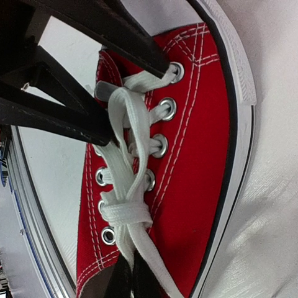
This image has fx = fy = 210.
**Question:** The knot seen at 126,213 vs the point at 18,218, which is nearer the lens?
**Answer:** knot seen at 126,213

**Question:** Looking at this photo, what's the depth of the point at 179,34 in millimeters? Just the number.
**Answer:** 82

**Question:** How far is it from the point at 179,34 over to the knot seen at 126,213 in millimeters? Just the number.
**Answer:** 77

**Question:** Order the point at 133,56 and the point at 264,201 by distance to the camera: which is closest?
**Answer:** point at 133,56

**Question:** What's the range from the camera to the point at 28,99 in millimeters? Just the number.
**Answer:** 75

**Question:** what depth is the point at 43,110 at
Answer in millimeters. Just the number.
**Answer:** 78

